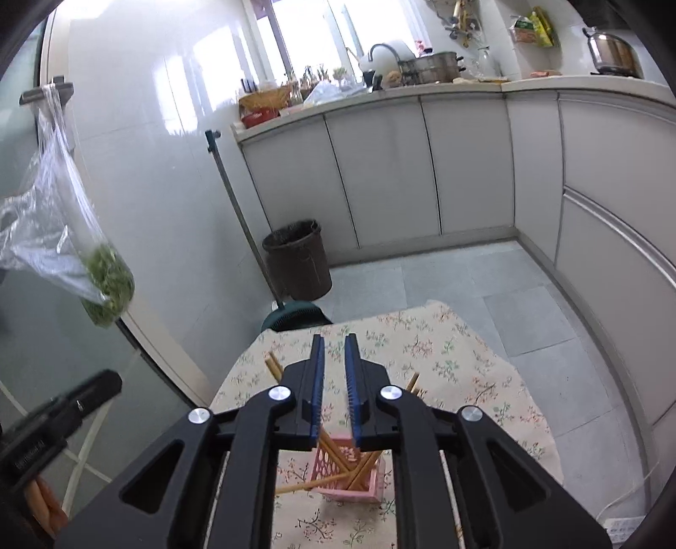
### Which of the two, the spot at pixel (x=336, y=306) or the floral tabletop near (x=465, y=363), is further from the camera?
The spot at pixel (x=336, y=306) is more distant.

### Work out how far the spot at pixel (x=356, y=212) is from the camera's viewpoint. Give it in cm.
Close to 116.0 centimeters.

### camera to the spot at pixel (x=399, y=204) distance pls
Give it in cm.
Maybe 110.9 centimeters.

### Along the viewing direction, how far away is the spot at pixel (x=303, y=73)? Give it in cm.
Approximately 131.1 centimeters.

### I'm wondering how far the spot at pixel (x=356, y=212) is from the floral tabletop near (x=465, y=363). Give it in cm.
Somewhere around 89.9 centimeters.

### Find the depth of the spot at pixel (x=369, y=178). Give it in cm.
It's about 106.0 centimeters away.

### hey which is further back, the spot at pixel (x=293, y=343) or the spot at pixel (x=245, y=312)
Probably the spot at pixel (x=245, y=312).

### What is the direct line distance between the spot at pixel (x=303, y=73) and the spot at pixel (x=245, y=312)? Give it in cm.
The distance is about 153.6 centimeters.

